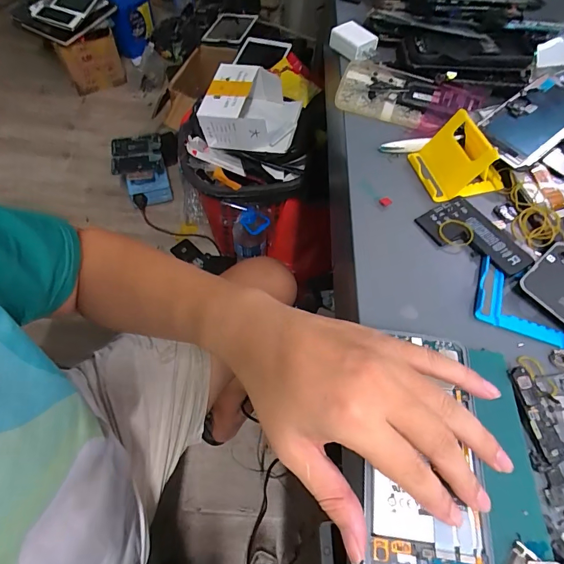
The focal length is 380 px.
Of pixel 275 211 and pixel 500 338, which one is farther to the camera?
pixel 275 211

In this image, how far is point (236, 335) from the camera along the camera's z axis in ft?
0.847

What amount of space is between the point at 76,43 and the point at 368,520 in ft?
5.748

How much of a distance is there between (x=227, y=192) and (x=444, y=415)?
722mm

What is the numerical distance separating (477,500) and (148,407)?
15.31 inches

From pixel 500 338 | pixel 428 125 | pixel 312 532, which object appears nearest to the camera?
pixel 500 338

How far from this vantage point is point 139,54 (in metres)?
1.627

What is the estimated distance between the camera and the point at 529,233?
376 millimetres

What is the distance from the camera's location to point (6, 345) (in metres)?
0.256

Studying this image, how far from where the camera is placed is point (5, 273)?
10.95 inches

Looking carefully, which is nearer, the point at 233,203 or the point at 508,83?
the point at 508,83

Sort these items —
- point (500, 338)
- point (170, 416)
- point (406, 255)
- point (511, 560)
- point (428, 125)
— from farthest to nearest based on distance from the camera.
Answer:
point (170, 416) > point (428, 125) > point (406, 255) > point (500, 338) > point (511, 560)

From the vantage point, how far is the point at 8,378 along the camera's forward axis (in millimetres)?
249

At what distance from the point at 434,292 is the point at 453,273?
0.029 meters

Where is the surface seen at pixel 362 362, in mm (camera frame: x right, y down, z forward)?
(47, 47, 223)

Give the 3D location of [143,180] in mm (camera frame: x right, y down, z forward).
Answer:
(-437, -321, 1195)

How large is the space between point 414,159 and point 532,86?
0.174m

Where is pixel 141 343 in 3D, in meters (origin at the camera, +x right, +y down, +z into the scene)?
(-0.193, 0.084, 0.522)

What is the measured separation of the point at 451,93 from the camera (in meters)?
0.456

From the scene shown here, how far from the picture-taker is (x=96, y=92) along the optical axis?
155.7cm

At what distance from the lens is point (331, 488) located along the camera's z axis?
22.8 centimetres

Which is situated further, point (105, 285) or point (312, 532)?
point (312, 532)

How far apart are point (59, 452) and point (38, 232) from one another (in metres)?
0.172
